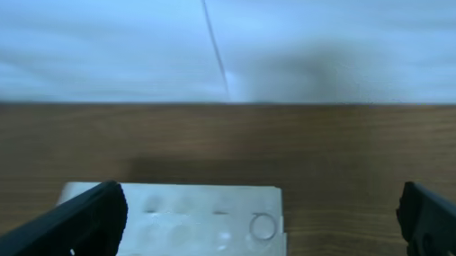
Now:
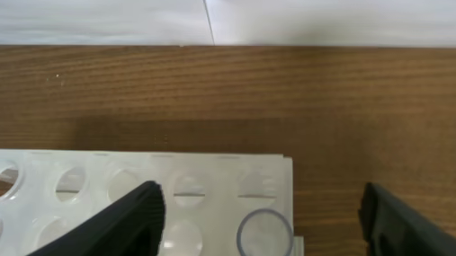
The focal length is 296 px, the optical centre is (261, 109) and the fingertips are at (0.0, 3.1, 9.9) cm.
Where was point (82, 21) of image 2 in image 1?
[134, 87]
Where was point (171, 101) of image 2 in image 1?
[200, 146]
